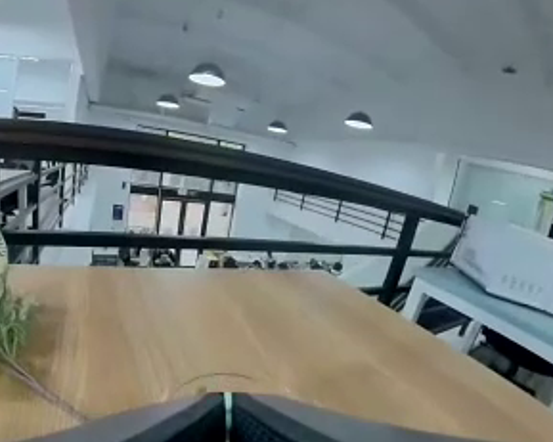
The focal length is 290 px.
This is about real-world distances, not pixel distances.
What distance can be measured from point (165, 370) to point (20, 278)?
32.1cm

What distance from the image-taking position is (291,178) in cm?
80.0

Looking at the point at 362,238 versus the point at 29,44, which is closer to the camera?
the point at 29,44

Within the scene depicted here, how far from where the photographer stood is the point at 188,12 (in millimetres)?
4133

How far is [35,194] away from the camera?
1.53 metres

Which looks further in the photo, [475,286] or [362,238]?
[362,238]

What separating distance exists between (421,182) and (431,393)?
256.44 inches

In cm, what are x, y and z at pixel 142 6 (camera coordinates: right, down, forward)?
(-200.8, -355.7, 388.1)

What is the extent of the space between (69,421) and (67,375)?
0.188ft

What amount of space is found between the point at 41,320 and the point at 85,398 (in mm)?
155

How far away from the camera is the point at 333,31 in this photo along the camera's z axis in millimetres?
4493

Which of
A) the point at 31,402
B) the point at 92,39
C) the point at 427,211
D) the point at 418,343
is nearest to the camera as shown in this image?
the point at 31,402

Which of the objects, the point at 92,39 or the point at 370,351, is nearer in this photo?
the point at 370,351

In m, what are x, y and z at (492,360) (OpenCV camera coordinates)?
(1.762, 1.039, 1.912)

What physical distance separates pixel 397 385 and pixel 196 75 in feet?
14.11

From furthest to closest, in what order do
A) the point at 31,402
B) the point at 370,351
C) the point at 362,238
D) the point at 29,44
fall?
the point at 362,238 > the point at 29,44 > the point at 370,351 > the point at 31,402

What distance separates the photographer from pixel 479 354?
1.99 meters

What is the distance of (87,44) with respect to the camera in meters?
2.68

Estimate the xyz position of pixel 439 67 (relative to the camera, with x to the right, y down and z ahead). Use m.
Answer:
(3.024, -2.845, 4.884)

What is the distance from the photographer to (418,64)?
493.9 cm

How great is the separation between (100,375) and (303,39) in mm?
5743

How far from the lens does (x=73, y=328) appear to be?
0.29m

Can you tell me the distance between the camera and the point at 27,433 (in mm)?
141
